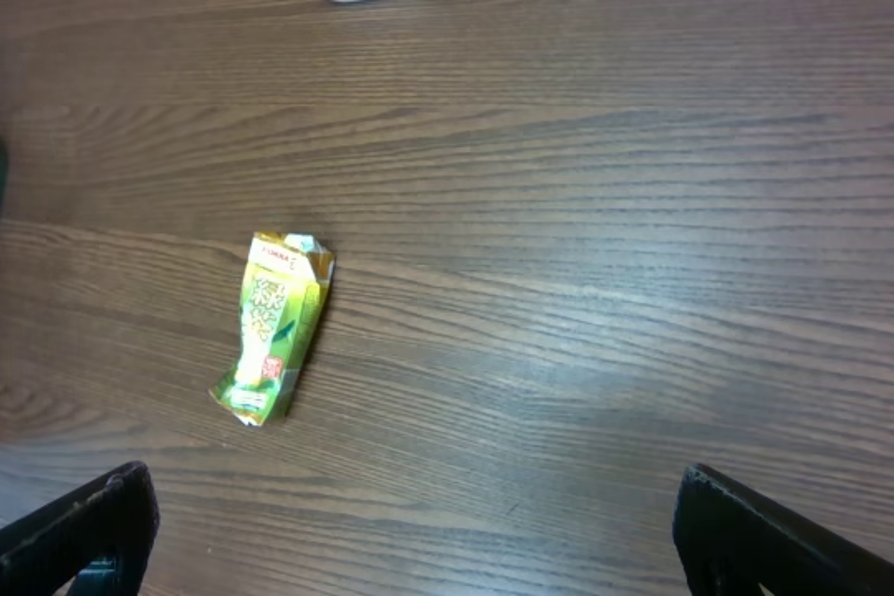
**How far ahead of the fingertips is the packet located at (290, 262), measured along the gripper's pointing direction? Answer in a sentence.**
Counting only the direction the gripper points, the packet is ahead of the jaw tips by 28.8 centimetres.

**Estimate the left/right move needed to align the gripper with the packet. Answer in a sentence.**
Seen from the wrist camera, the packet is offset from the fingertips by 8.9 centimetres left.

